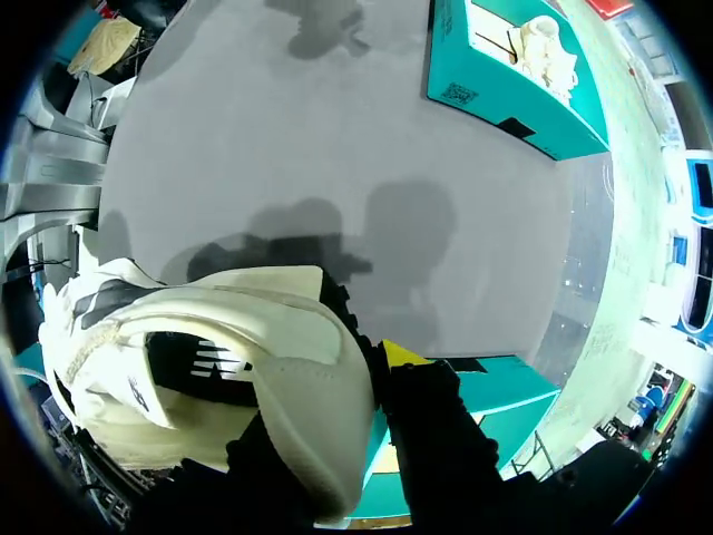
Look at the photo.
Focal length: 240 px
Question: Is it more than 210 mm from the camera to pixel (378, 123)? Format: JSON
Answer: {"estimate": true}

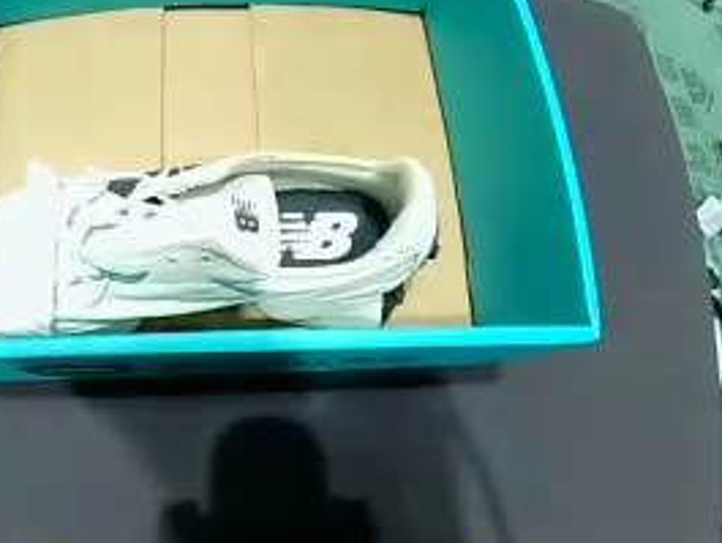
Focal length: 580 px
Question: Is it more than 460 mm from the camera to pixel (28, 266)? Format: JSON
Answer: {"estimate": false}

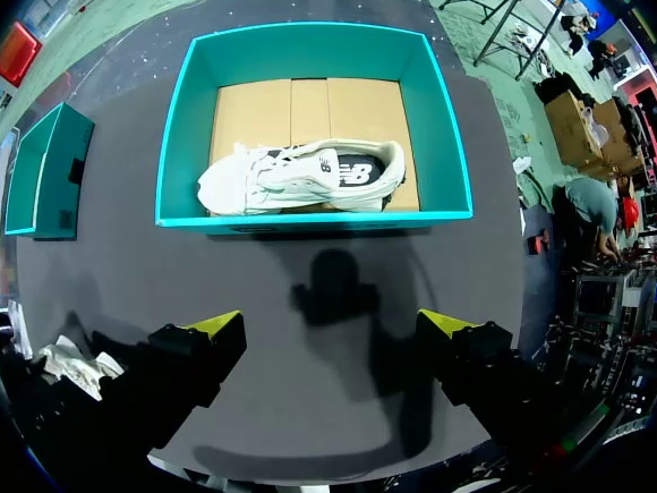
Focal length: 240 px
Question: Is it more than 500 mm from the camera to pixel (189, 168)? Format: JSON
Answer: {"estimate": false}

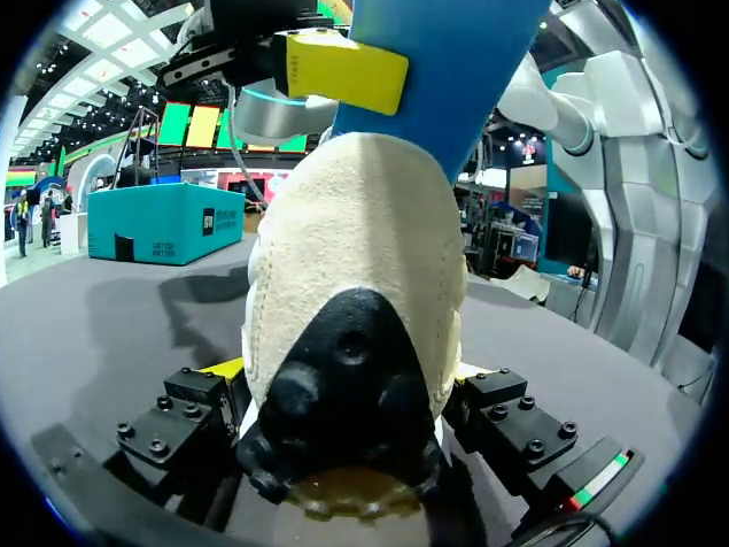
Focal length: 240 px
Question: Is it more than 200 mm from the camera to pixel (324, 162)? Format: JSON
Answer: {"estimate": false}

